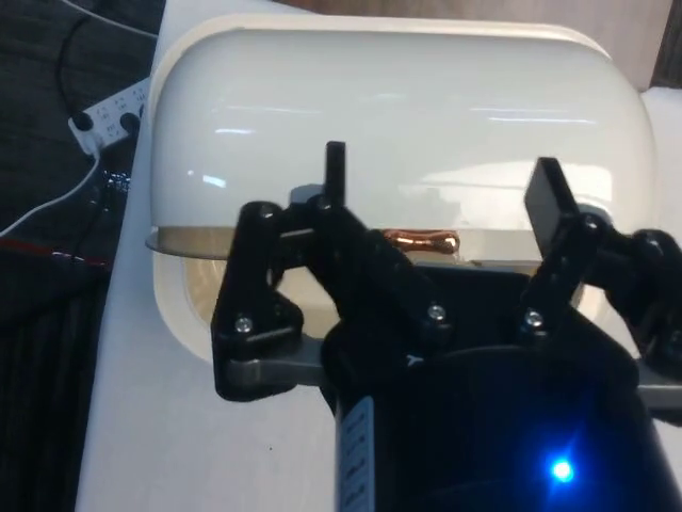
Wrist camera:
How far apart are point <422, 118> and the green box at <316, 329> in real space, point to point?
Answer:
no green box in view
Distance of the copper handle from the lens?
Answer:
344 mm
